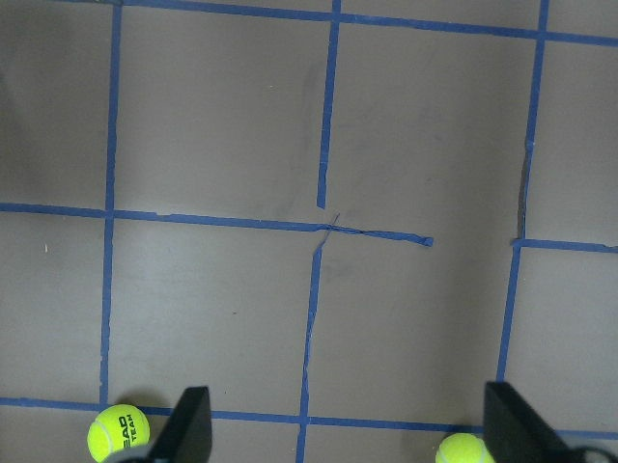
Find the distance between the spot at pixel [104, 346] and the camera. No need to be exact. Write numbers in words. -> Five hundred thirty-eight millimetres
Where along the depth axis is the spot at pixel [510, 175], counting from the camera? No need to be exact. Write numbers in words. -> Five hundred twenty-eight millimetres
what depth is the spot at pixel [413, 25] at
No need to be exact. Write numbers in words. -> Five hundred seven millimetres
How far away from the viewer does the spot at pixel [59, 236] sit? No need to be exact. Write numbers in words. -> Five hundred twenty-two millimetres
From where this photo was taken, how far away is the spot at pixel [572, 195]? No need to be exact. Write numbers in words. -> Five hundred thirty-two millimetres
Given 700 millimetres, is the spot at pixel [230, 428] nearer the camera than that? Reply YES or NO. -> YES
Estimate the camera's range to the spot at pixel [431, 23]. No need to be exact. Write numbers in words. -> Five hundred seven millimetres
